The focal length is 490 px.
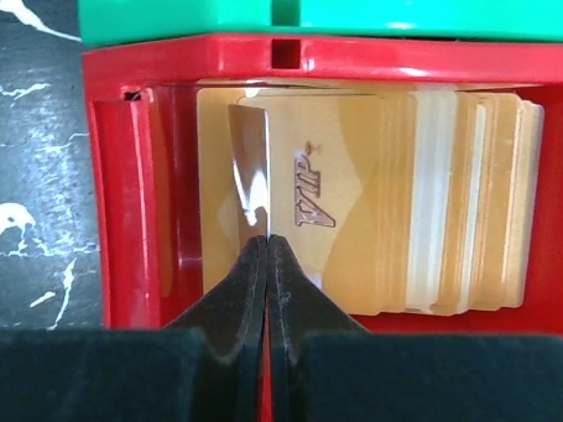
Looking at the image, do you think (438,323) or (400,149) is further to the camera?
(438,323)

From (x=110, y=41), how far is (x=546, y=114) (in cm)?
16.0

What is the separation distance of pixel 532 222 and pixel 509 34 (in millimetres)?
103

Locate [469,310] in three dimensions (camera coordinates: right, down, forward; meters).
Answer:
(0.078, 0.041, 0.206)

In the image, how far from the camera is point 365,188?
18.5cm

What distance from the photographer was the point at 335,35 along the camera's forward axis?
11.3 cm

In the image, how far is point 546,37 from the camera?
0.122 metres

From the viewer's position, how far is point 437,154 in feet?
0.601

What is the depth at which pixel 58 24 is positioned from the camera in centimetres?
17.1

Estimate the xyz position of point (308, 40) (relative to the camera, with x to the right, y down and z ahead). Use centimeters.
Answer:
(0.6, -4.0, 11.1)

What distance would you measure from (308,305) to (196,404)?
57 millimetres

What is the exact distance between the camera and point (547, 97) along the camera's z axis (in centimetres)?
18.3

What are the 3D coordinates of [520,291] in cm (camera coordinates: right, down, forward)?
(10.0, 3.3, 20.6)

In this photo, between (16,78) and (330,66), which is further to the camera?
(16,78)

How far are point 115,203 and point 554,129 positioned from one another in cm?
16.2

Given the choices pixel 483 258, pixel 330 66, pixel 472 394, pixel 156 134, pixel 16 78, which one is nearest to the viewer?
pixel 472 394

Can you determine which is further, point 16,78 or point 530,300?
point 530,300

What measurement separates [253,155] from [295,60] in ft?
0.184

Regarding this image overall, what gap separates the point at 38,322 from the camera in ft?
0.646

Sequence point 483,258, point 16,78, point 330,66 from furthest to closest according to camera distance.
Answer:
point 483,258 → point 16,78 → point 330,66

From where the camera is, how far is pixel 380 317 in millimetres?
202

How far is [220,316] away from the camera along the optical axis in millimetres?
87
